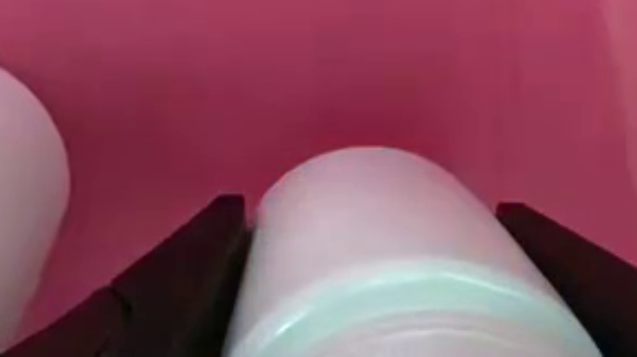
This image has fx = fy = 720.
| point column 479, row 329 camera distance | 6 centimeters. |
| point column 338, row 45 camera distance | 12 centimeters. |
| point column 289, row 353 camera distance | 6 centimeters. |
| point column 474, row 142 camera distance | 13 centimeters. |
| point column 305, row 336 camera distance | 6 centimeters. |
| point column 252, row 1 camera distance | 11 centimeters. |
